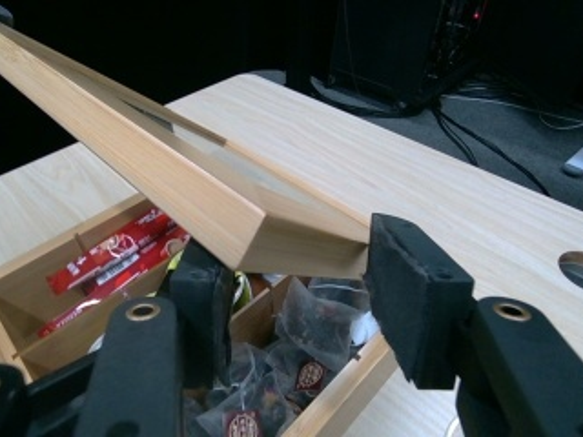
Which has the lower depth value, point 132,354 or the lid at 283,239? Answer: Point 132,354.
Can you estimate how far point 132,354 is from the lid at 283,239? Answer: 3.4 centimetres.
At what distance from the camera does point 195,40 appear? Answer: 117.2 centimetres.
